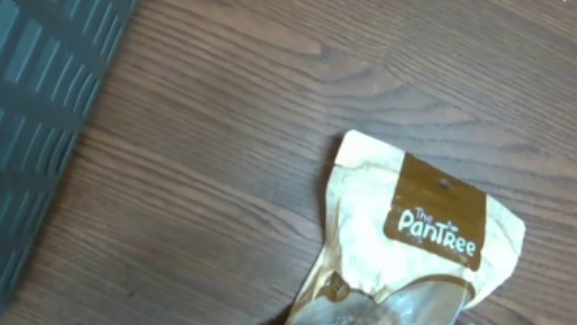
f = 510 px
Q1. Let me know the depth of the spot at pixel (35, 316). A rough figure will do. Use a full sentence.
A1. Relative to the camera, the spot at pixel (35, 316) sits at a depth of 354 millimeters.

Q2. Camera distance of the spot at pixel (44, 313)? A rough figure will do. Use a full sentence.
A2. The camera's distance to the spot at pixel (44, 313) comes out to 354 millimeters.

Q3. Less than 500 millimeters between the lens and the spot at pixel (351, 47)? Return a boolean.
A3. True

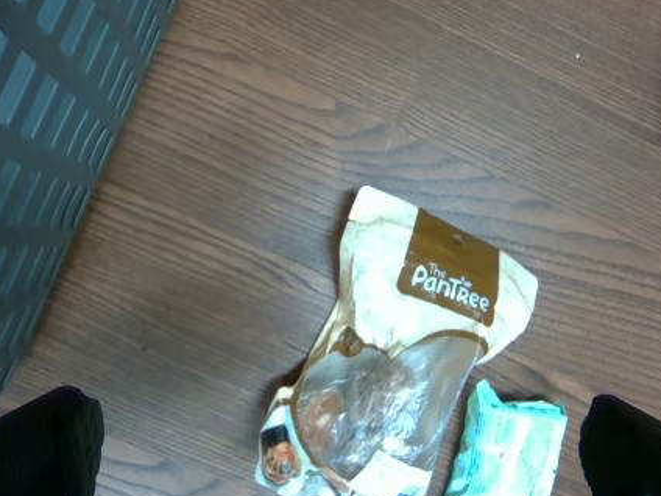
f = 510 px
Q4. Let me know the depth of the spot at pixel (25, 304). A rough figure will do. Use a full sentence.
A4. Relative to the camera, the spot at pixel (25, 304) sits at a depth of 298 millimeters.

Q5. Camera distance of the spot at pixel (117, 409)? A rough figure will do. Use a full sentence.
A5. The camera's distance to the spot at pixel (117, 409) comes out to 354 millimeters.

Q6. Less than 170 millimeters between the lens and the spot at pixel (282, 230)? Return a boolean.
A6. False

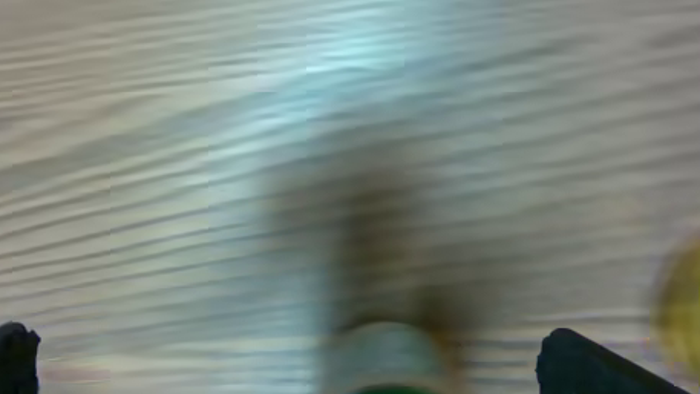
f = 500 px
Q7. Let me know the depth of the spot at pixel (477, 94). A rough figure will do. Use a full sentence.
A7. Relative to the camera, the spot at pixel (477, 94) sits at a depth of 215 millimeters.

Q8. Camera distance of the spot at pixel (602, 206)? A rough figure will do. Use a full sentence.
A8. The camera's distance to the spot at pixel (602, 206) comes out to 223 millimeters.

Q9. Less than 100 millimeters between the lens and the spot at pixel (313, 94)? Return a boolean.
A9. False

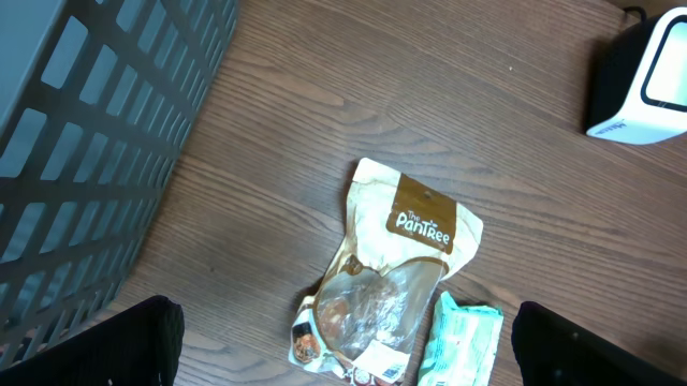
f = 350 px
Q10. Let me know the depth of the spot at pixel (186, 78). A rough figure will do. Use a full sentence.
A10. Relative to the camera, the spot at pixel (186, 78) sits at a depth of 271 millimeters.

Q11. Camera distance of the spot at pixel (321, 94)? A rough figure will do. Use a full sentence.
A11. The camera's distance to the spot at pixel (321, 94) comes out to 375 millimeters.

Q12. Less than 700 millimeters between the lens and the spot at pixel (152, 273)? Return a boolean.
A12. True

